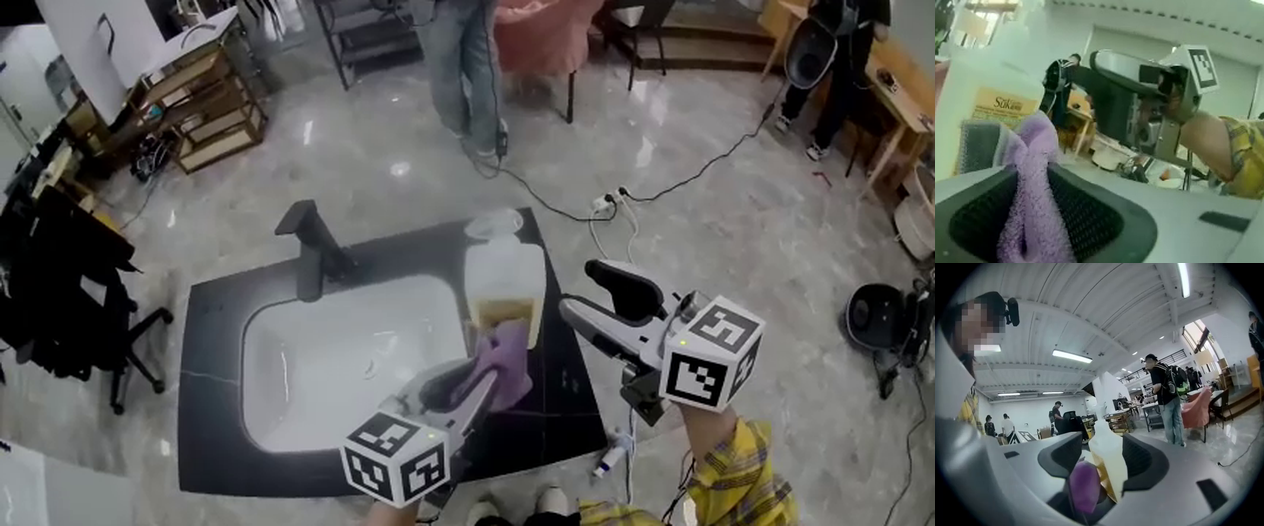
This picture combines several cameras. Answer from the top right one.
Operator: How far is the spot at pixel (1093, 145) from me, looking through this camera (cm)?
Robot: 391.7
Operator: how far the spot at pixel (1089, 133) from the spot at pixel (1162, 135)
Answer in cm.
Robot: 341.3
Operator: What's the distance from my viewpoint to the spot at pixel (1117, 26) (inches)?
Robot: 142.3
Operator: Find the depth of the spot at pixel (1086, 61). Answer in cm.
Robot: 397.0
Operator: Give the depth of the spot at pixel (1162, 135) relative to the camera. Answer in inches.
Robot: 9.1
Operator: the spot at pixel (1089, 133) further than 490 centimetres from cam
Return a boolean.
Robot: False
